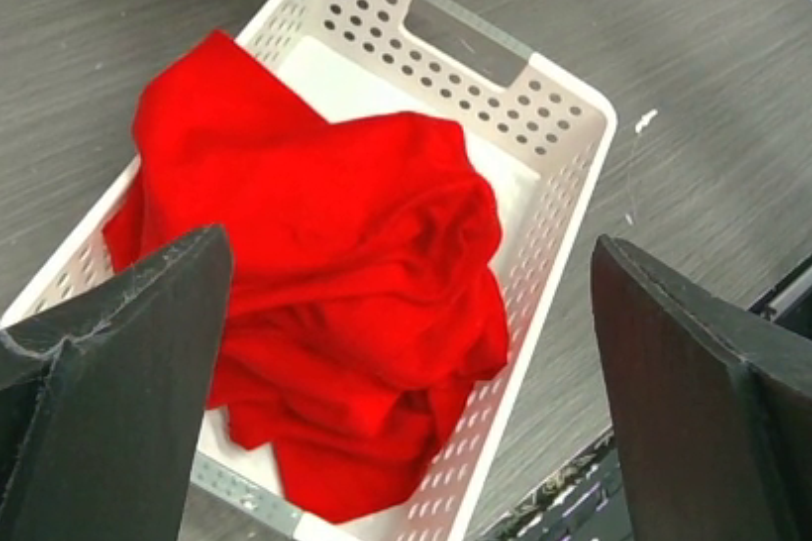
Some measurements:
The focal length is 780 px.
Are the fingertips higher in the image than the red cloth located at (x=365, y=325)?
Yep.

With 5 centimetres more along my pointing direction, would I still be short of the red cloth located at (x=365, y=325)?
Yep.

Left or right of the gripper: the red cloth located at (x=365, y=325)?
left

